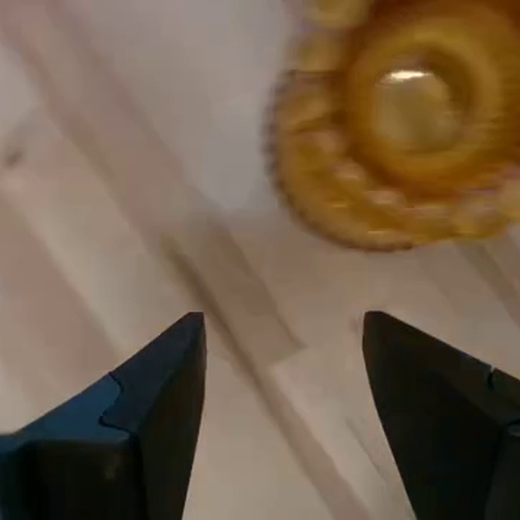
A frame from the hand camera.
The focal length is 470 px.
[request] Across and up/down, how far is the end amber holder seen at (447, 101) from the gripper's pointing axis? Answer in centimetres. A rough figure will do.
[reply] The gripper should go 4cm to the right and 5cm up.
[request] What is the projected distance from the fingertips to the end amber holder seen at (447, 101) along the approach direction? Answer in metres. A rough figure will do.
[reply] 0.04m in the pointing direction.
